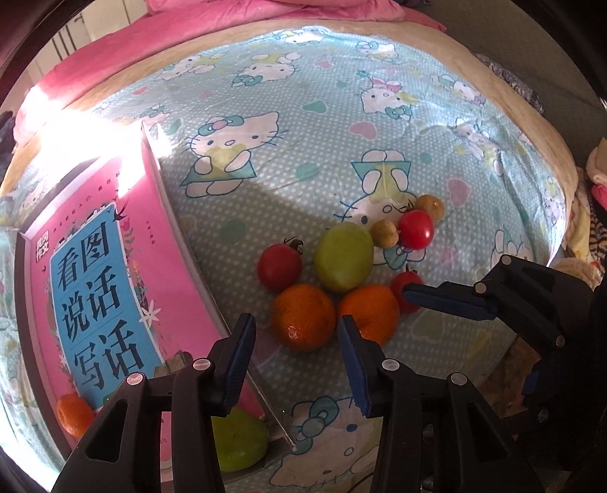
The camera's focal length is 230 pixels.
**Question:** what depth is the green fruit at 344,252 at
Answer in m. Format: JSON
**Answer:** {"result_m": 0.141}

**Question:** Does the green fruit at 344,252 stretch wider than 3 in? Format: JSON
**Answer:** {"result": false}

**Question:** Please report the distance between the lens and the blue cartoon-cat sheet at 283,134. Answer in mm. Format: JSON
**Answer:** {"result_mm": 207}

